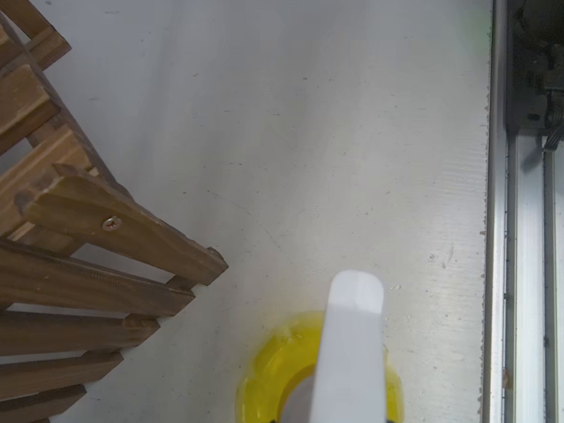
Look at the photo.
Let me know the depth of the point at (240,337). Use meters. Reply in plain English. Somewhere near 0.250 metres.
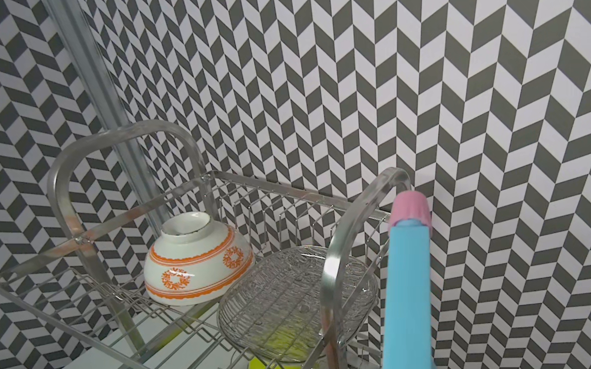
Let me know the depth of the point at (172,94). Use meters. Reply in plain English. Somewhere near 0.585 metres.
